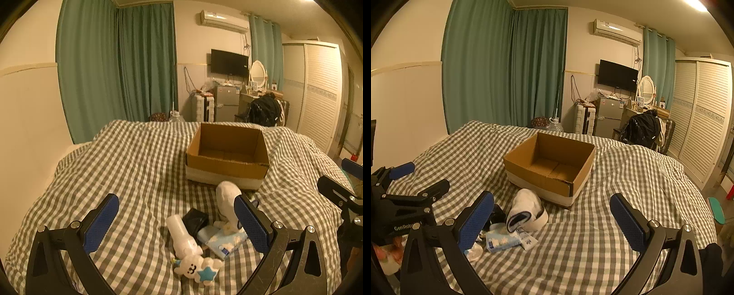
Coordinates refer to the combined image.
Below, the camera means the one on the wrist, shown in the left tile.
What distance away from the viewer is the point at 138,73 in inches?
76.95

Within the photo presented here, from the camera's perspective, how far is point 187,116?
7.748 ft

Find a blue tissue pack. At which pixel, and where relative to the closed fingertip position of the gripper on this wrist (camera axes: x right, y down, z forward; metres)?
(225, 243), offset (0.088, 0.121, 0.071)

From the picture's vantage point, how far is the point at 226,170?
32.2 centimetres

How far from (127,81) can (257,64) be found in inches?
91.78

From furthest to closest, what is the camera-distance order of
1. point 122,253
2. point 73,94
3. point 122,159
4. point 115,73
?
point 115,73, point 73,94, point 122,159, point 122,253

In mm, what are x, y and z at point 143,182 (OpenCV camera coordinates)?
(-93, 76, 386)

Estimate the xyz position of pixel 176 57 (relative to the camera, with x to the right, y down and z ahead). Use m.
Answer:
(0.002, -1.588, 1.853)

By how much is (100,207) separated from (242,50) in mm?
2848

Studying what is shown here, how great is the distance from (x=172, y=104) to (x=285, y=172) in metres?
2.219

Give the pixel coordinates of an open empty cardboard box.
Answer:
(228, 158)

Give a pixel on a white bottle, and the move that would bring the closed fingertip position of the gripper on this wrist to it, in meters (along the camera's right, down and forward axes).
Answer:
(180, 236), offset (0.007, 0.113, 0.095)

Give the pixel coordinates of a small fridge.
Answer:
[227, 106]

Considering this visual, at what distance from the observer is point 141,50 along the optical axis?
175.6 cm

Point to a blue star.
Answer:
[208,274]

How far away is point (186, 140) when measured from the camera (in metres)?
0.543

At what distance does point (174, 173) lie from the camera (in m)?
0.430

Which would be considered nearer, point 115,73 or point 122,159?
point 122,159

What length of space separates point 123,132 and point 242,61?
2476 millimetres

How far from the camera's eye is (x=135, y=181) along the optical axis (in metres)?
0.373

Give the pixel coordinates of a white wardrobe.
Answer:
(317, 95)

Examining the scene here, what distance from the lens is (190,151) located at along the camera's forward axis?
0.375m

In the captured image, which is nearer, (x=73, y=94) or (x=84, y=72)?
(x=73, y=94)
